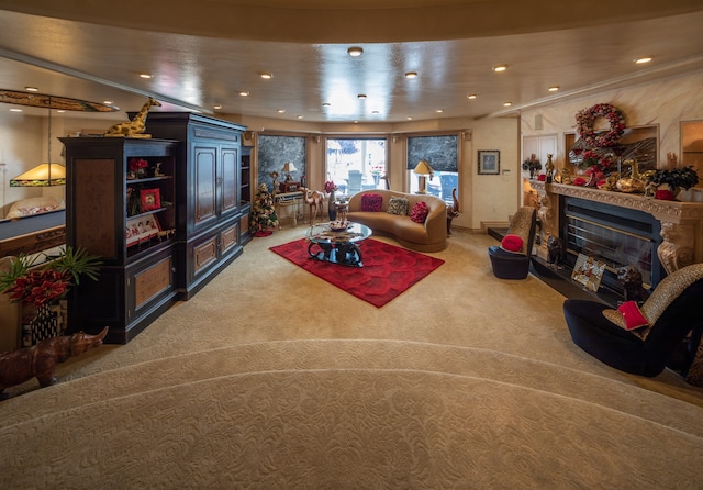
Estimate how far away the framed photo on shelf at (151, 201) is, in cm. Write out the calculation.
Opposite edges: (150, 188), (150, 211)
True size ≈ 24.2 cm
Size in pixels = 211 − 188 = 23 px
Focal length ≈ 370 px
Depth = focal length × true size / size in pixels = 370 × 24.2 / 23 = 389.3 cm
